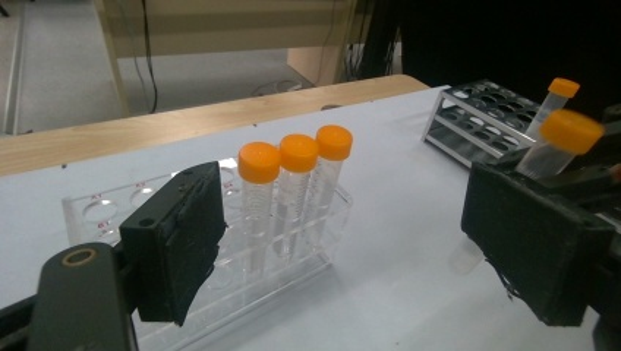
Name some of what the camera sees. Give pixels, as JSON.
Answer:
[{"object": "clear plastic rack", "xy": [221, 256]}]

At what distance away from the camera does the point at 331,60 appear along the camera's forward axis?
6.146ft

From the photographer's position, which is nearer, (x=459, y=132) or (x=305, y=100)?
(x=459, y=132)

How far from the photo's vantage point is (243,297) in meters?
0.214

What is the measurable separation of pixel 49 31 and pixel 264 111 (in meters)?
2.727

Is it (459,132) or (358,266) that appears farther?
(459,132)

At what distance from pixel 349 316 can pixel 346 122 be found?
27.5 cm

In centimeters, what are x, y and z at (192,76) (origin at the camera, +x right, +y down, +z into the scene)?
(-75.2, -63.4, 202.7)

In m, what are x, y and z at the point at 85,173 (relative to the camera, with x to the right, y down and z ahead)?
(-0.211, -0.002, 0.296)

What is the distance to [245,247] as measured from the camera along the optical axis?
182mm

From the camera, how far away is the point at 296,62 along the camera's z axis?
7.472 feet

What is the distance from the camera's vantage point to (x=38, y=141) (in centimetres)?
35.0

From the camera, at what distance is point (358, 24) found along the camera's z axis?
5.651ft

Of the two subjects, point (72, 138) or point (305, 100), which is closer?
point (72, 138)

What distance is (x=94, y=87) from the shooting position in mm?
1762

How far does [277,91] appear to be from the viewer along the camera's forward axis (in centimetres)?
201.5

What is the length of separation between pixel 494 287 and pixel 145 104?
1.768 metres

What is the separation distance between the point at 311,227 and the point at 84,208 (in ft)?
0.433
